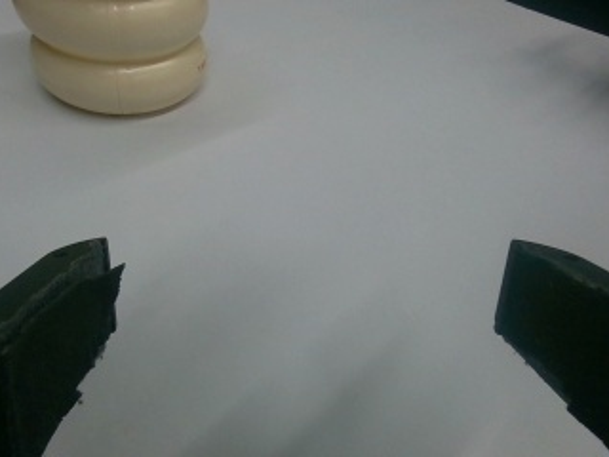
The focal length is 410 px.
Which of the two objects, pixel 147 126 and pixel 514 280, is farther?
pixel 147 126

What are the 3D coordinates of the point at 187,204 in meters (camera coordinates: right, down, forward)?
(-0.058, -0.012, 0.200)

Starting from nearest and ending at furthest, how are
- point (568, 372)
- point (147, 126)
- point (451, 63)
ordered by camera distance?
point (568, 372), point (147, 126), point (451, 63)

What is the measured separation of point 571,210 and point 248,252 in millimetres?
198

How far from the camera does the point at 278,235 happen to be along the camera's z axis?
199mm

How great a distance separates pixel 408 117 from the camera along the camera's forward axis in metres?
0.301

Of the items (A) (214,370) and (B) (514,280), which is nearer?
(B) (514,280)

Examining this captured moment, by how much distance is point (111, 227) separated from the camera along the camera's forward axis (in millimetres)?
181

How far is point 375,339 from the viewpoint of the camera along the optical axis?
171mm

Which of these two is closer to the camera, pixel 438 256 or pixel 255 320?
pixel 255 320

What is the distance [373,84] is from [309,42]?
2.99 inches

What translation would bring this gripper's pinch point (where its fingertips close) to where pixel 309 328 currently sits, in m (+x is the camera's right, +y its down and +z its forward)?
(0.002, 0.033, 0.054)

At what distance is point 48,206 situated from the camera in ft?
0.596

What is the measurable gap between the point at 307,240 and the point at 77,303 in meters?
0.136

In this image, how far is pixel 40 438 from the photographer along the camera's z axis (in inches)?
2.37

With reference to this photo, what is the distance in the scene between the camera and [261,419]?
0.140 m

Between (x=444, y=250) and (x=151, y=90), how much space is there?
0.586 ft

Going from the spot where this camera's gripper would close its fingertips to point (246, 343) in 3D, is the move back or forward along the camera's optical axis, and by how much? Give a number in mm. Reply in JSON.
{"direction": "forward", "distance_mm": 43}

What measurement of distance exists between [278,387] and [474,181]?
0.591 feet

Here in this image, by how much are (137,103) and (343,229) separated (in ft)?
0.437

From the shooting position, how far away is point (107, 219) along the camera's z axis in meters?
0.184

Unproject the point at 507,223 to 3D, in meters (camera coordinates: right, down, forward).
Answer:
(0.112, -0.003, 0.239)

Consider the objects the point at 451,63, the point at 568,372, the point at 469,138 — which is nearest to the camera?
the point at 568,372

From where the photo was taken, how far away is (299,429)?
141 mm

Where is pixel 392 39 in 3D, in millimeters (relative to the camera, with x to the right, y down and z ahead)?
(82, -177, 394)

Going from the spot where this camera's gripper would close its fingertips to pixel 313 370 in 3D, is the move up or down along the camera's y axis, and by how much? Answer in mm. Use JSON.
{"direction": "down", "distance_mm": 46}

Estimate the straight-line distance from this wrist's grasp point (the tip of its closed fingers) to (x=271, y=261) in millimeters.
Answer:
75
